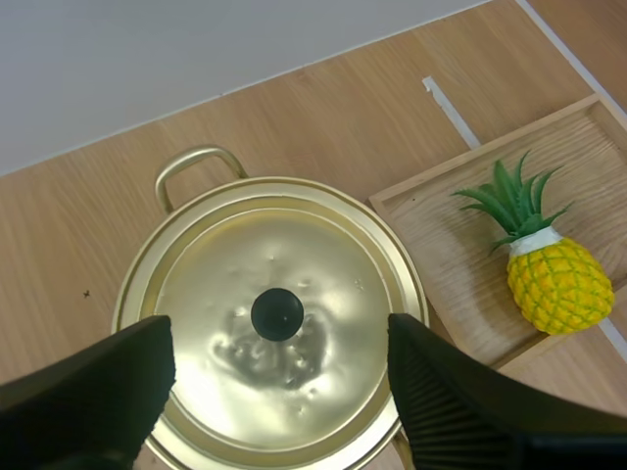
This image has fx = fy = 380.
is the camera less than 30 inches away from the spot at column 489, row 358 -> Yes
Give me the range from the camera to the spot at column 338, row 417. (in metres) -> Close to 0.200 metres.
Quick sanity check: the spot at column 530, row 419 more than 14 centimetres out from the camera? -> No
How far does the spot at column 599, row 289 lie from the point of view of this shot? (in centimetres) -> Maybe 24.7 centimetres.
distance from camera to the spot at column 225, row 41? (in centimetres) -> Close to 28.2 centimetres.
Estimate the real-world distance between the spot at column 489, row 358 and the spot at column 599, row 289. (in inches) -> About 3.4 inches.
